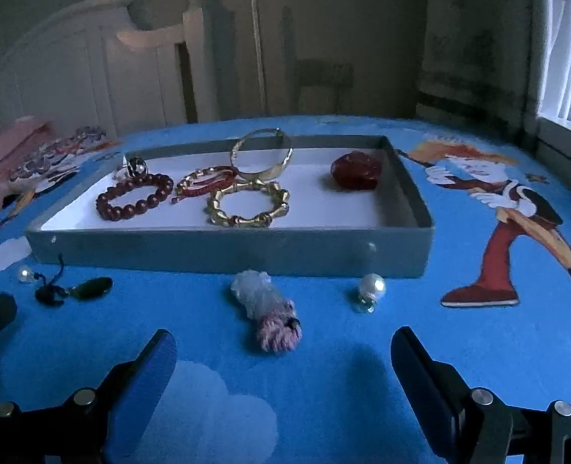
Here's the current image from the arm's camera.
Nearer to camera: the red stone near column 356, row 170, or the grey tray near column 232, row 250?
the grey tray

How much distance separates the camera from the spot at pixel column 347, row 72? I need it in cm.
87.9 centimeters

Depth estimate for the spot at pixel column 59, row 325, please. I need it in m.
0.146 meters

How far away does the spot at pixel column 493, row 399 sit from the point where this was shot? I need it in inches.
2.4 inches

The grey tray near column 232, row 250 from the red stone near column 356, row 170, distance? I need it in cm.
12.9 centimeters

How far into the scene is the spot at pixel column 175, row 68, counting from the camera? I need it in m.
0.909 meters

